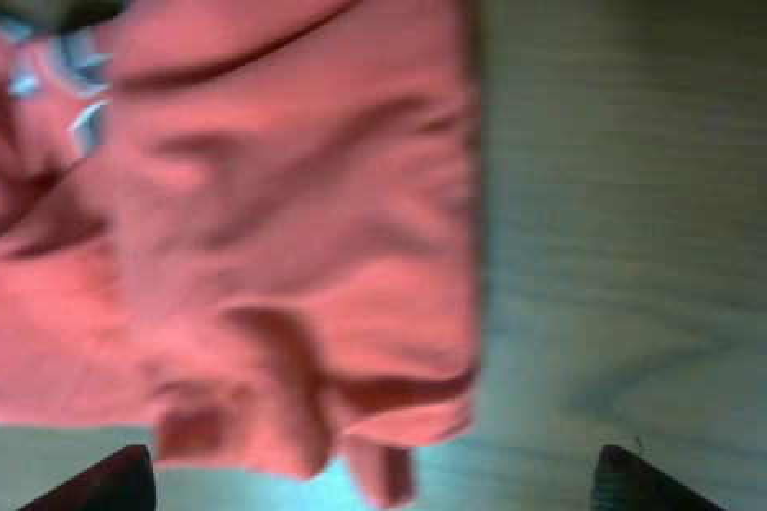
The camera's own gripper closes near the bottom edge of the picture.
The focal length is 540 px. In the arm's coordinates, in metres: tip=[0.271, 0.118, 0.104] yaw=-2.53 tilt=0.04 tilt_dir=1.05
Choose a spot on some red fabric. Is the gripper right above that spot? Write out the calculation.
Red fabric: at (202, 285)
Spot straight below the gripper: (383, 288)
Offset right in the image ≈ -0.059 m
Offset up in the image ≈ 0.000 m
Image right, in the arm's axes = (cos(yaw), sin(yaw)) = (cos(-2.53), sin(-2.53)) = (-0.819, -0.574)
Image up, in the arm's axes = (-sin(yaw), cos(yaw)) = (0.574, -0.819)
Move = offset right × image right + offset up × image up = -0.059 × (-0.819, -0.574) + 0.000 × (0.574, -0.819) = (0.048, 0.034) m
New position = tip + move = (0.271, 0.118) + (0.048, 0.034) = (0.319, 0.152) m
Length of the move = √(0.048² + 0.034²) = 0.059 m
Lined up (within 0.02 m)? 0.059 ≥ 0.02, so no
